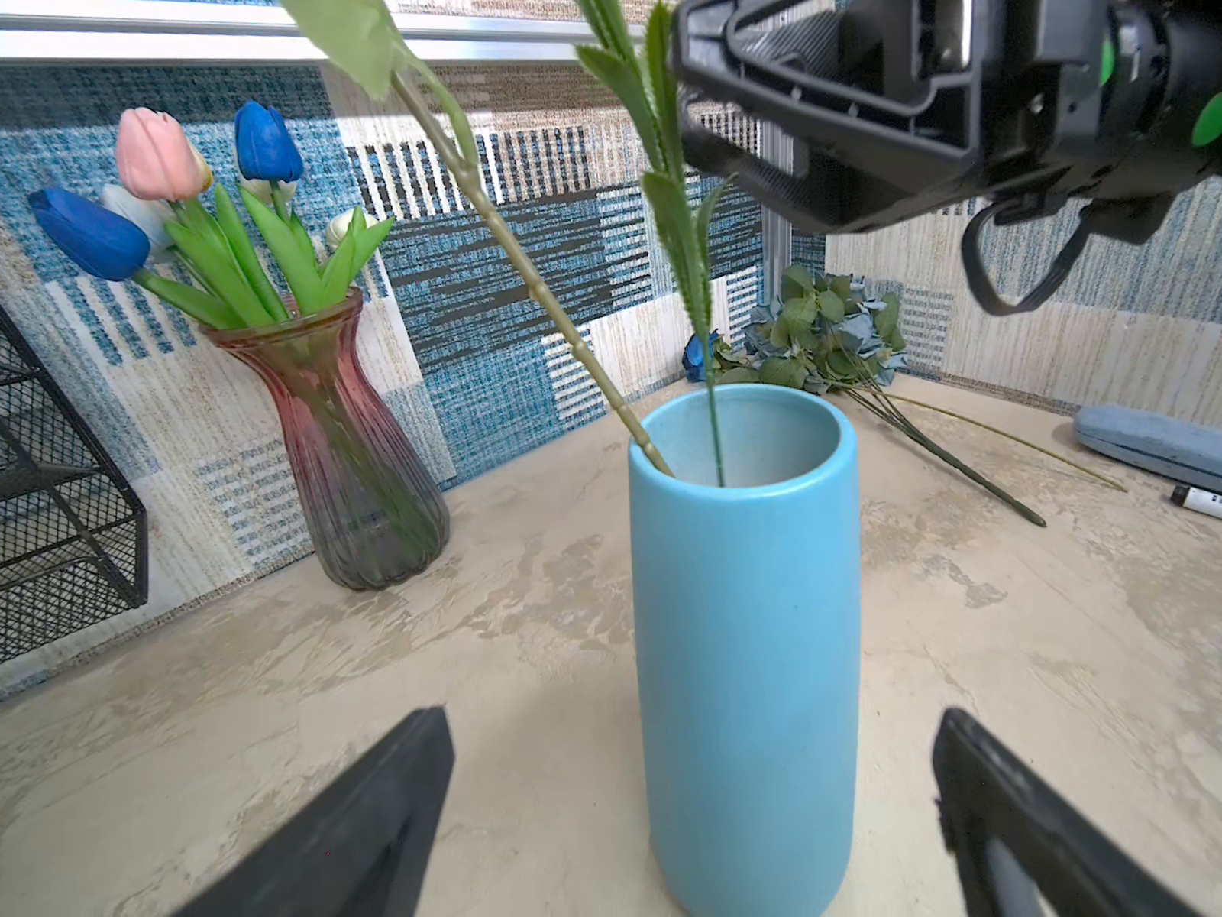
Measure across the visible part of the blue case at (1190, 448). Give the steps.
Real size ≈ 5.3 cm
Opposite edges: (1181, 481), (1198, 424)
Size in pixels = sqrt((1198 - 1181)^2 + (481 - 424)^2) = 59 px
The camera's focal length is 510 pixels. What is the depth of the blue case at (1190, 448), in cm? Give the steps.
Distance from the camera = focal length * real size / size in pixels = 510 * 5.3 / 59 = 45.8 cm
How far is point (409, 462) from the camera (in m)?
0.444
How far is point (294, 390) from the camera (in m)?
0.363
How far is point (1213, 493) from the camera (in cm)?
44.3
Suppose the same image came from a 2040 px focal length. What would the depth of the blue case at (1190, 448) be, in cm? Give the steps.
Distance from the camera = focal length * real size / size in pixels = 2040 * 5.3 / 59 = 183.3 cm
